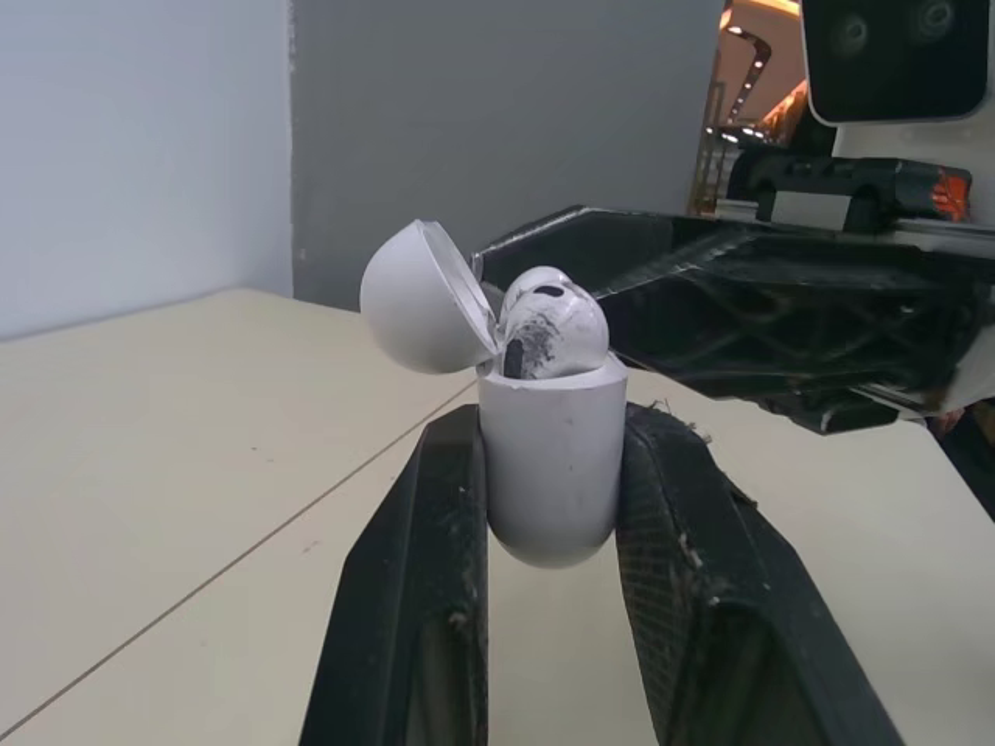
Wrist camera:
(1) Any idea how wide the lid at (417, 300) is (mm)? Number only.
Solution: 16
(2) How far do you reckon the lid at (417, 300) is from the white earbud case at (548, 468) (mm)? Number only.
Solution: 27
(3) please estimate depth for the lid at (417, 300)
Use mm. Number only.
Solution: 77
